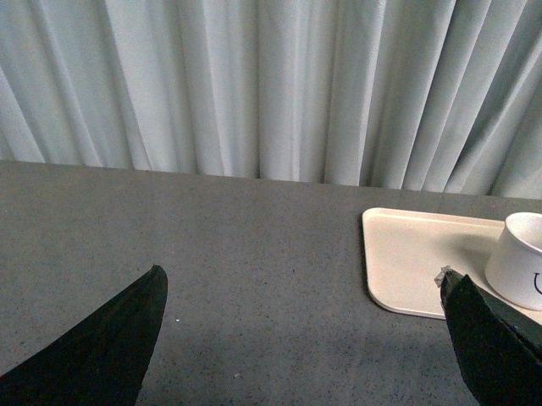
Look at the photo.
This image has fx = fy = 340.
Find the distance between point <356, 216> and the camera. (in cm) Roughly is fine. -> 58
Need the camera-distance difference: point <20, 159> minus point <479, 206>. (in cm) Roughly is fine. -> 10
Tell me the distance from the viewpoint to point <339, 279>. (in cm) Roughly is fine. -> 44
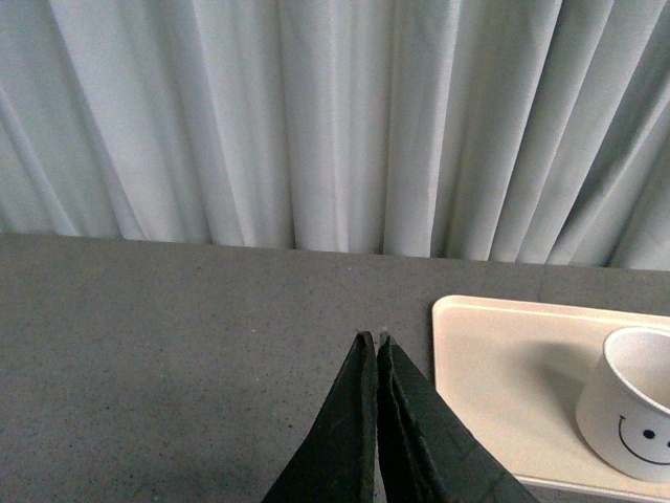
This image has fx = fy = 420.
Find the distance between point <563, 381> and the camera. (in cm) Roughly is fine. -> 41
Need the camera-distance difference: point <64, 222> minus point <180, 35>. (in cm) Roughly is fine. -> 18
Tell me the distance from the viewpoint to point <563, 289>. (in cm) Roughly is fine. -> 55
